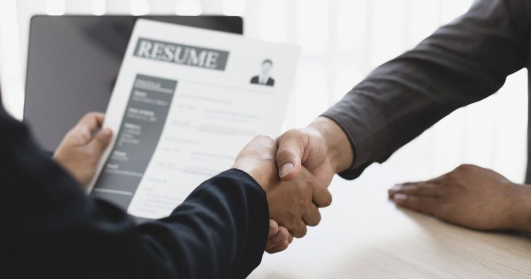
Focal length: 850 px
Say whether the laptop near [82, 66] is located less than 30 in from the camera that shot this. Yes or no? no
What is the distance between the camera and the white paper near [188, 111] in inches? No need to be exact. 44
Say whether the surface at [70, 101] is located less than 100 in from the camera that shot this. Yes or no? yes
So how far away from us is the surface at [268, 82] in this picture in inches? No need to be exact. 44
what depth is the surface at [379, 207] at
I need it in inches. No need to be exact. 45
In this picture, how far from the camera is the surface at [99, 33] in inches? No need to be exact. 48
